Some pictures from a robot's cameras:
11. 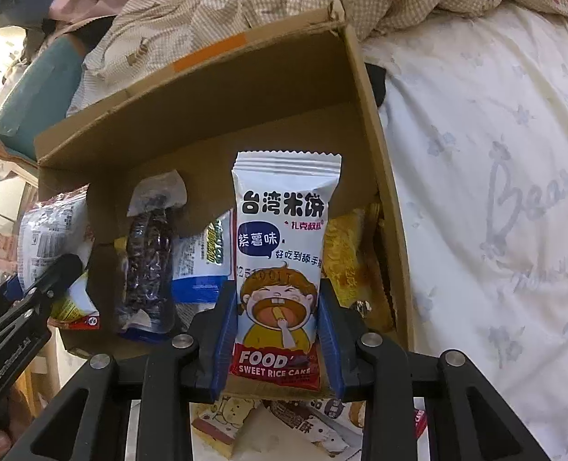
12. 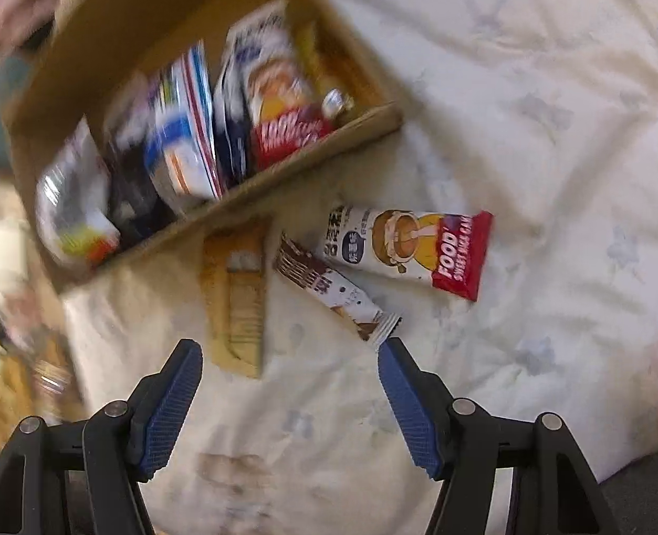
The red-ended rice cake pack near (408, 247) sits 16cm from the camera.
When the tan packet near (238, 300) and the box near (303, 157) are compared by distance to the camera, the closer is the box.
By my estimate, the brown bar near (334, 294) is 18cm from the camera.
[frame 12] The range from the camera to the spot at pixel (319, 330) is 19cm.
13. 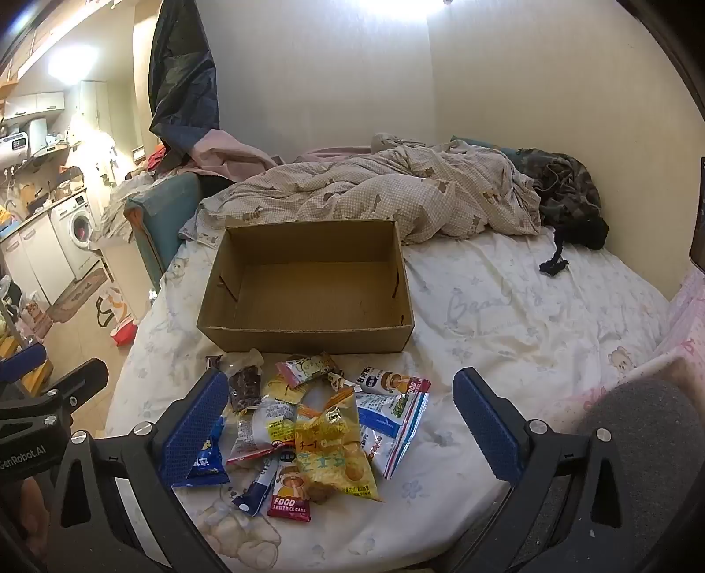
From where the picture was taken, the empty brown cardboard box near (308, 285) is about 47cm away.
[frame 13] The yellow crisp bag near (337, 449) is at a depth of 20cm.
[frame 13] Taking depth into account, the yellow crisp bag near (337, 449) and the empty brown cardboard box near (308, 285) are 30cm apart.
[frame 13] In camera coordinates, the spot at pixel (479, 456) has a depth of 23cm.
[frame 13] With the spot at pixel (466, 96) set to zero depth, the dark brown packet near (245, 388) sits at -89cm.
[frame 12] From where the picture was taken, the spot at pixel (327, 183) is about 20cm away.
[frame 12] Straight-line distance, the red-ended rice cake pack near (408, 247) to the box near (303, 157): 7cm.
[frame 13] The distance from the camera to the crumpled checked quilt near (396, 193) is 60cm.
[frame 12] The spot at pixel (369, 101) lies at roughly 16cm from the camera.
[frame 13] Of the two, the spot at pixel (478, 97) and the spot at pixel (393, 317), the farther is the spot at pixel (478, 97).
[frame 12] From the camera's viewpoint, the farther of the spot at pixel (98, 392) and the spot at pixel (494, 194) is the spot at pixel (98, 392).
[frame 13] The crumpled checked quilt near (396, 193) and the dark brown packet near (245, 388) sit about 53cm from each other.
